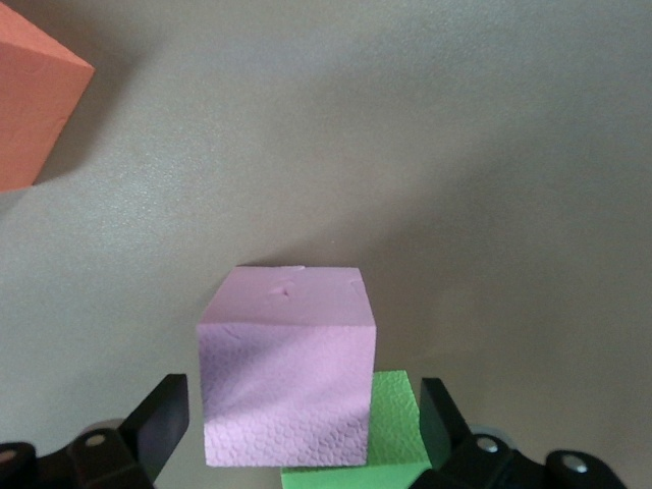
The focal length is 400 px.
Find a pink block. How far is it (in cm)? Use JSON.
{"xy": [286, 333], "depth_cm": 13.3}
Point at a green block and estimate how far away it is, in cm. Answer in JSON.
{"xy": [397, 458], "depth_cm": 15.7}
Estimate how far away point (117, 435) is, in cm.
10.8
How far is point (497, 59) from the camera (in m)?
0.17
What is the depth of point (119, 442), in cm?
10.4
